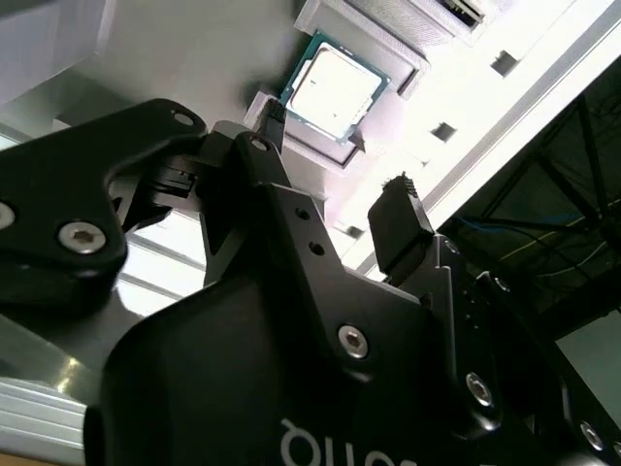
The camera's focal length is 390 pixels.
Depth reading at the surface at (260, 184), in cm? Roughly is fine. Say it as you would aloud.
ten centimetres
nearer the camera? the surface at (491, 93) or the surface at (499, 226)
the surface at (491, 93)
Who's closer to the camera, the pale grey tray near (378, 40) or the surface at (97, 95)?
the pale grey tray near (378, 40)
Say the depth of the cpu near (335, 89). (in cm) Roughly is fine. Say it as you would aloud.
seventeen centimetres
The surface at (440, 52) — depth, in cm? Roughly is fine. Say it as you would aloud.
seventeen centimetres
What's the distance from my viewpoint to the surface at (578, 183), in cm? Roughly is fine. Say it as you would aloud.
one hundred fifteen centimetres
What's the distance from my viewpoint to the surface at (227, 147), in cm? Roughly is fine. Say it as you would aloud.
twelve centimetres
